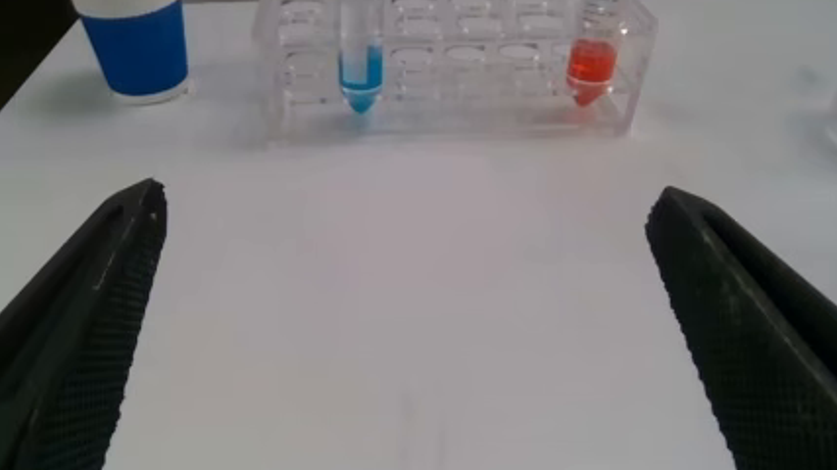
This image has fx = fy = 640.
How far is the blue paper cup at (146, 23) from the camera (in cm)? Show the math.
Physical size ≈ 6.4 cm
Edge pixels: (85, 28), (183, 21)
Size in pixels = √((183 − 85)² + (28 − 21)²) = 98 px
Depth = focal length × physical size ÷ size in pixels = 640 × 6.4 ÷ 98 = 41.8 cm
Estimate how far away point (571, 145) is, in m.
0.403
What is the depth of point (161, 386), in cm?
27.4
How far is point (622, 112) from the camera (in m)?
0.408
